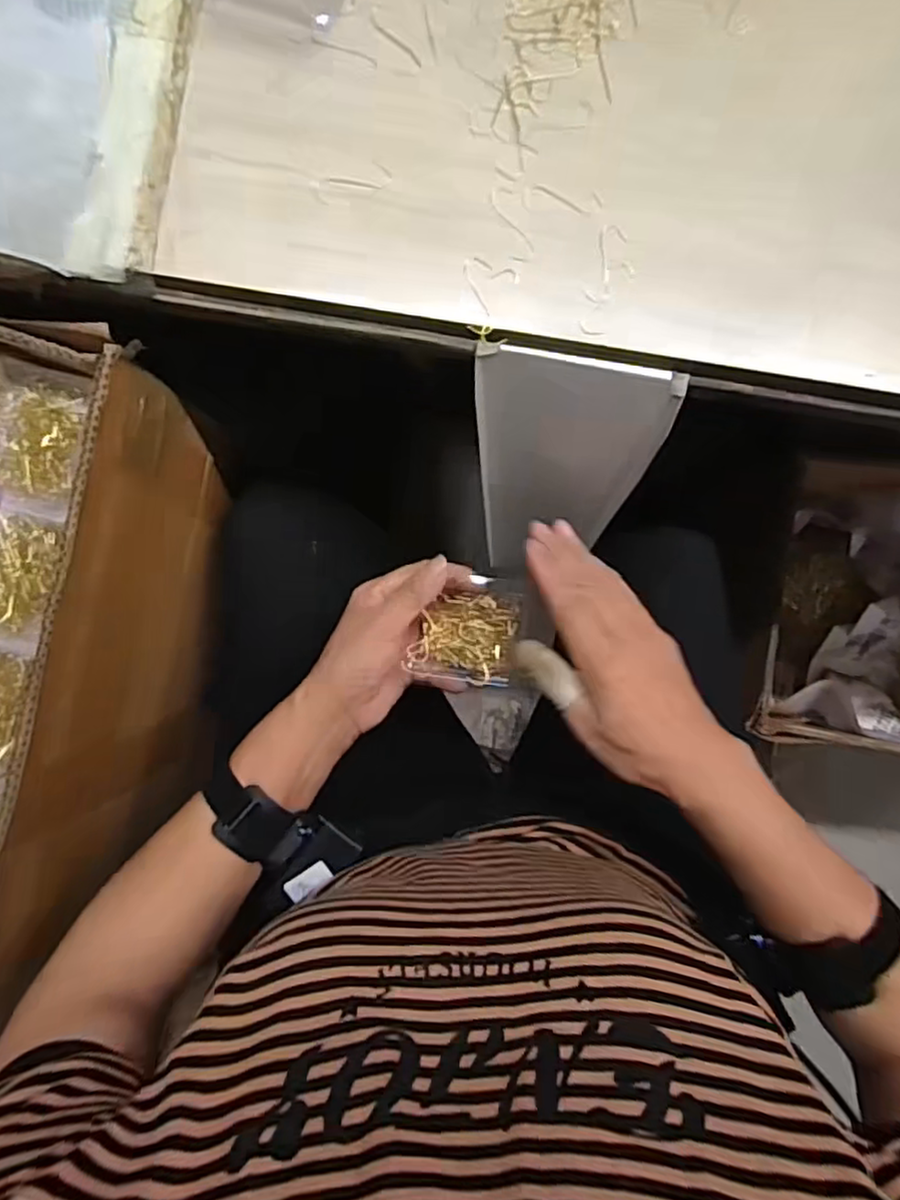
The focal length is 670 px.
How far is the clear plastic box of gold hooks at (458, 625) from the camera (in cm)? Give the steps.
Endpoints: (407, 649), (513, 649)
True size ≈ 7.0 cm
Apparent size = 513 - 407 = 106 px
Depth = focal length · true size / apparent size = 670 · 7.0 / 106 = 44.2 cm
